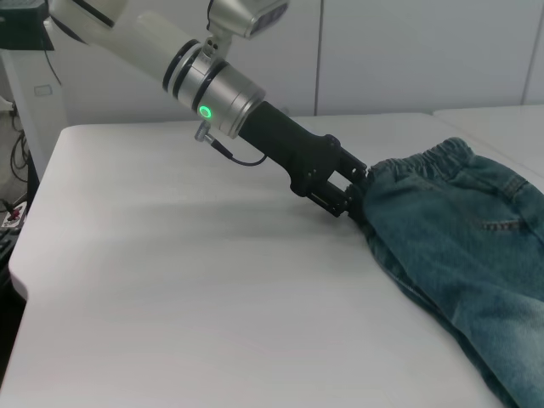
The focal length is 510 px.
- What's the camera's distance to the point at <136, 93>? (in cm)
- Its depth is about 78.0 cm.
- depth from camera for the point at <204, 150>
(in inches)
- It's 27.2 in away.
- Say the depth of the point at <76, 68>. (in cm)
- That's 75.0 cm.
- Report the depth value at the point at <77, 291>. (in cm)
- It's about 39.8 cm away.
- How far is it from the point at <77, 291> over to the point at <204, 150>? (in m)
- It comes to 0.330 m.
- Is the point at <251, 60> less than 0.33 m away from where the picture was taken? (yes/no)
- no
